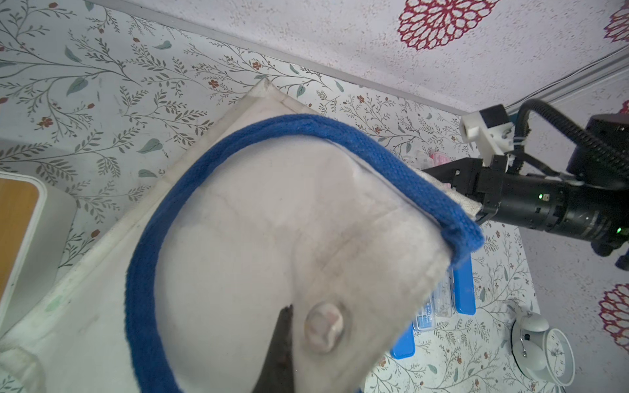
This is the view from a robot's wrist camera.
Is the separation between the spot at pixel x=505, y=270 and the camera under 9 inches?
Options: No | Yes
No
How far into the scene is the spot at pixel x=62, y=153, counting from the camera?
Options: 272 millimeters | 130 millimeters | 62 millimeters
272 millimeters
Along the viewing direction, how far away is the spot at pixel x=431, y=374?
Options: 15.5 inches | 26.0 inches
15.5 inches
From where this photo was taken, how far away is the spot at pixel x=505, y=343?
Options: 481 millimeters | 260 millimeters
481 millimeters
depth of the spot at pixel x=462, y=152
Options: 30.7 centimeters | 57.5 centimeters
57.5 centimeters
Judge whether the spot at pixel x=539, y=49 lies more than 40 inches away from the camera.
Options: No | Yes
No
